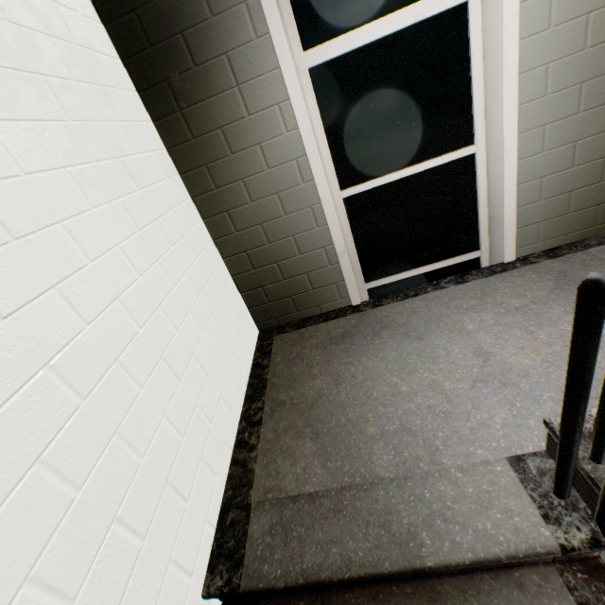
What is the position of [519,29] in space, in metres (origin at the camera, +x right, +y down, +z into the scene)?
(1.24, -1.55, 1.72)

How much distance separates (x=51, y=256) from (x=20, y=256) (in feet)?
0.33

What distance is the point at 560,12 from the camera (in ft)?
5.53

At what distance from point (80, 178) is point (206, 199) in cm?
102

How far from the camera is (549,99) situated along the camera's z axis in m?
1.89

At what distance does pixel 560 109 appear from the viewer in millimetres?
1915

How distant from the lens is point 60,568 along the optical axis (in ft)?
2.62

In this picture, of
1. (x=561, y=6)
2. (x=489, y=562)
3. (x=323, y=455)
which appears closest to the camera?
(x=489, y=562)

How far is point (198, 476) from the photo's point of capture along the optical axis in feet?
4.68

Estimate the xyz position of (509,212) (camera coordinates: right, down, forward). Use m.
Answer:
(1.52, -0.66, 2.22)

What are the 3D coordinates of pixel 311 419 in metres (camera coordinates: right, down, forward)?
(0.05, 0.69, 1.78)

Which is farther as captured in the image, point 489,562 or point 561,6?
point 561,6

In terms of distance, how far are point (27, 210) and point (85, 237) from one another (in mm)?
206

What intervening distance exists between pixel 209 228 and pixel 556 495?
7.90ft

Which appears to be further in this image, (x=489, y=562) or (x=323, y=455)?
(x=323, y=455)

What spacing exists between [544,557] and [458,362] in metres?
0.91

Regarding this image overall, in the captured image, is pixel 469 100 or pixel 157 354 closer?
pixel 157 354

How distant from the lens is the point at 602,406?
0.90m

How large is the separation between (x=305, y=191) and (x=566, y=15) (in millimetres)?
1731

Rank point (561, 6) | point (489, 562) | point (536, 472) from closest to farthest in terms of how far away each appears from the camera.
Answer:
point (489, 562) → point (536, 472) → point (561, 6)

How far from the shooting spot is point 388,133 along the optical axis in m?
2.15

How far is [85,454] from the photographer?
94 cm

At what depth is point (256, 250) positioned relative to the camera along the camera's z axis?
7.89 feet
